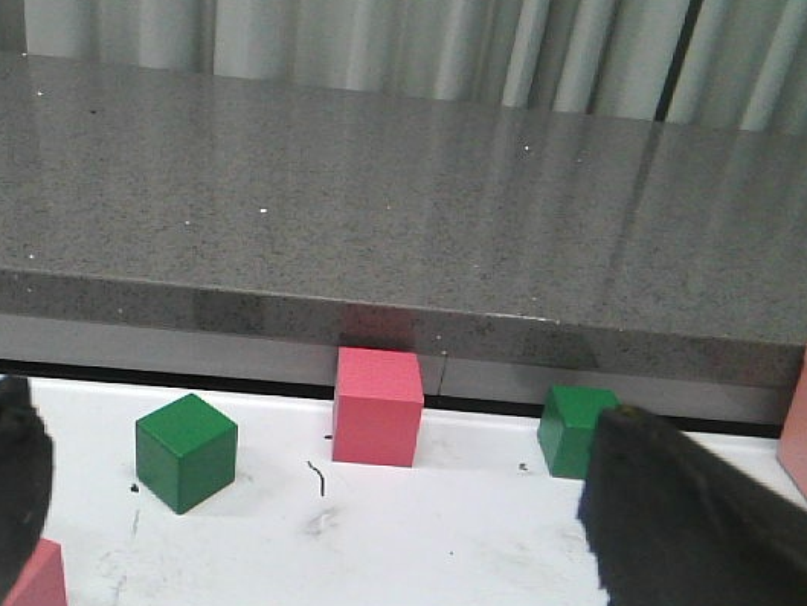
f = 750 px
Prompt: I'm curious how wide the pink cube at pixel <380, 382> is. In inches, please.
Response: To fit around the pink cube at pixel <380, 382>, the fingers should spread 2.4 inches.

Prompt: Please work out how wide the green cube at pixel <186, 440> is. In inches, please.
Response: The green cube at pixel <186, 440> measures 2.8 inches across.

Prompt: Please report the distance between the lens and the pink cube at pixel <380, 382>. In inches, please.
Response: The distance between the camera and the pink cube at pixel <380, 382> comes out to 20.9 inches.

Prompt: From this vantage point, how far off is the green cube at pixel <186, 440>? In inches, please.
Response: In camera coordinates, the green cube at pixel <186, 440> has a depth of 18.7 inches.

